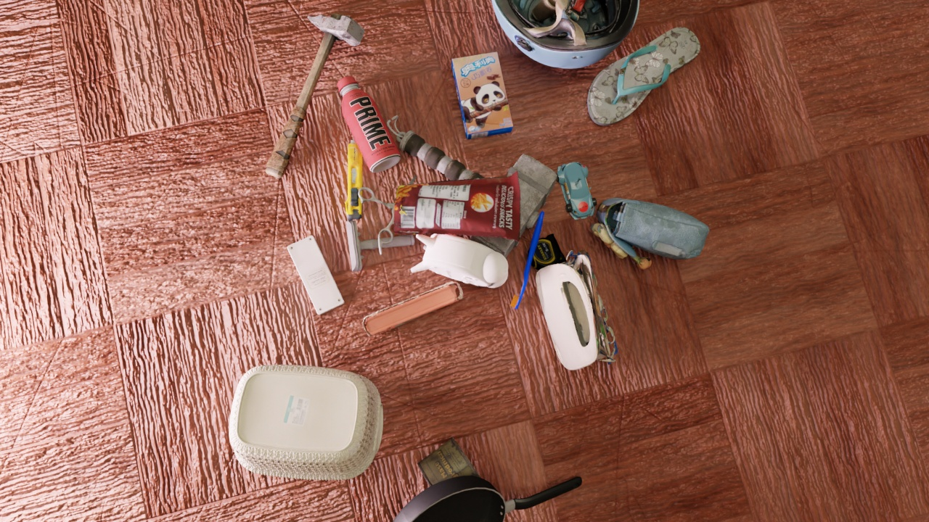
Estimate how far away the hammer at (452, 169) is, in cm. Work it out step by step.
Opposite edges: (388, 119), (546, 199)
Real size across the view ≈ 31.7 cm
Size in the image = √((546 − 388)² + (199 − 119)²) = 177 px
Focal length ≈ 670 px
Distance = focal length × real size / size in the image = 670 × 31.7 / 177 = 120.0 cm
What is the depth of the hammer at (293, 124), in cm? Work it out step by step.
Opposite edges: (327, 16), (281, 176)
Real size across the view ≈ 30.2 cm
Size in the image = √((327 − 281)² + (176 − 16)²) = 166 px
Distance = focal length × real size / size in the image = 670 × 30.2 / 166 = 121.9 cm
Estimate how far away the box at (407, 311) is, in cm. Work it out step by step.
Opposite edges: (364, 328), (461, 288)
Real size across the view ≈ 18.3 cm
Size in the image = √((461 − 364)² + (328 − 288)²) = 105 px
Distance = focal length × real size / size in the image = 670 × 18.3 / 105 = 116.8 cm
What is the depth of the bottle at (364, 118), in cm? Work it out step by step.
Opposite edges: (342, 77), (388, 168)
Real size across the view ≈ 18.4 cm
Size in the image = √((388 − 342)² + (168 − 77)²) = 102 px
Distance = focal length × real size / size in the image = 670 × 18.4 / 102 = 120.9 cm
